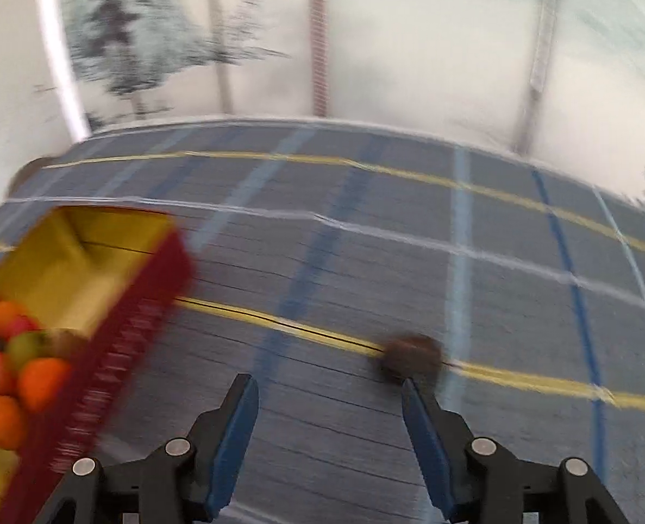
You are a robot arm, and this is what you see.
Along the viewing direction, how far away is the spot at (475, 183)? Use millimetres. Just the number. 325
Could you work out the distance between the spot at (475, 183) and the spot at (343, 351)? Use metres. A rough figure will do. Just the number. 0.25
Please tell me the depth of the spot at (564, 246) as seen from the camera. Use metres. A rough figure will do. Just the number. 0.25
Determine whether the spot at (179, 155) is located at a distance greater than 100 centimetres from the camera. no
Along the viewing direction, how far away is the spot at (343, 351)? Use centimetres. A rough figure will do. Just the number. 19
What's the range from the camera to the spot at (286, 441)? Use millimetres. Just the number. 148
